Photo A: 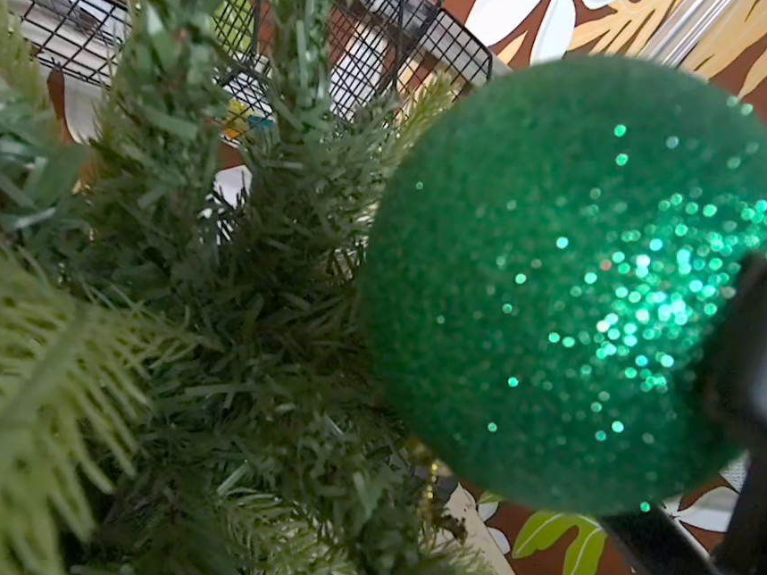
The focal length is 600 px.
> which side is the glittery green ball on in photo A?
right
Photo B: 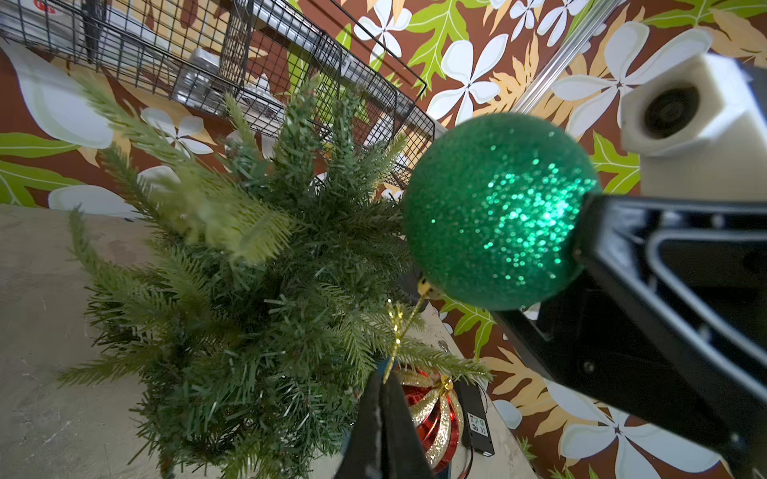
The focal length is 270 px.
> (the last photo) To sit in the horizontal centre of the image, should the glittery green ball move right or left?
left
